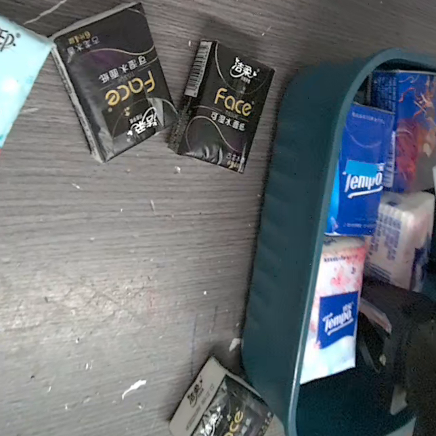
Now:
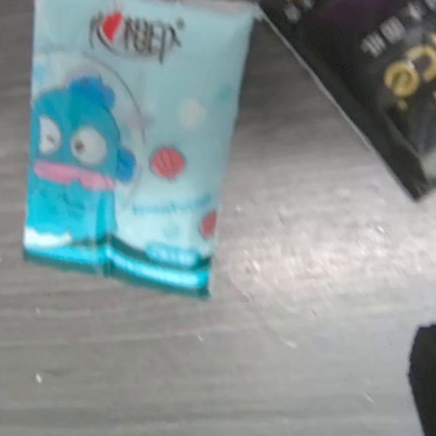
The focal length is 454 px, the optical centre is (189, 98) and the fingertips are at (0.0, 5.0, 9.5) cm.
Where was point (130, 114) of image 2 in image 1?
out of view
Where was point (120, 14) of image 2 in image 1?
out of view
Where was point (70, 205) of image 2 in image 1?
out of view
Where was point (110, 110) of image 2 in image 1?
out of view
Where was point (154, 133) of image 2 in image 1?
out of view
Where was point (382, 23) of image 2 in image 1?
[110, 69]
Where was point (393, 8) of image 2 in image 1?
[116, 64]
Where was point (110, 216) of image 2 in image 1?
out of view
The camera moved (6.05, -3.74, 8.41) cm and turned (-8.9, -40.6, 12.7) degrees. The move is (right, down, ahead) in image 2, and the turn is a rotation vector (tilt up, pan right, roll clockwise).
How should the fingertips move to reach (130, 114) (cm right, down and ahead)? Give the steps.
Match in image 1: out of view, so can't triangulate
Depth ~ 10.6 cm
Right of the camera = (x - centre x) * depth / focal length = (130 - 189) * 10.6 / 454 = -1.4 cm
Down from the camera = (y - centre y) * depth / focal length = (114 - 98) * 10.6 / 454 = 0.4 cm
Offset = (right, down, depth) - fingertips = (-1.4, 0.4, 10.6) - (0.0, 5.0, 9.5) = (-1.4, -4.6, 1.1) cm
Would the fingertips close on that exact spot? no
